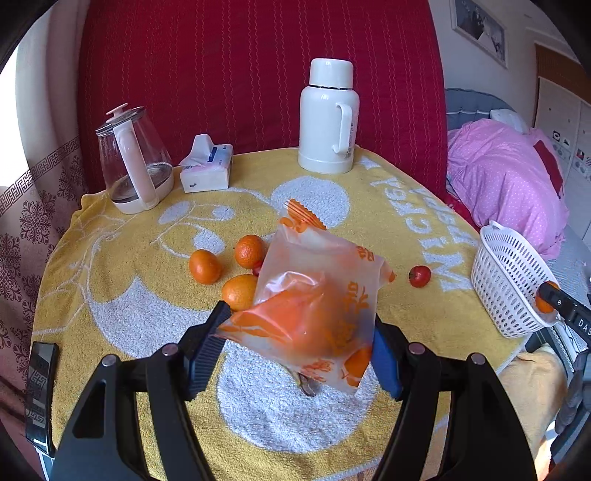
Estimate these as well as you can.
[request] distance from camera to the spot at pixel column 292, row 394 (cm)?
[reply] 16.4 cm
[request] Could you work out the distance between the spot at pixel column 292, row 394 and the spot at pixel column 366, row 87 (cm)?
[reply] 102.3 cm
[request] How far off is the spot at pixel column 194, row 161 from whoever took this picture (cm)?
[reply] 38.0 cm
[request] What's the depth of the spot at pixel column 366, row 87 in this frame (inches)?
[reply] 29.4 in
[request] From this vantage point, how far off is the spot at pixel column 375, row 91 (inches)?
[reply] 29.9 in
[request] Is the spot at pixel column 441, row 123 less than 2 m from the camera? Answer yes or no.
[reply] yes
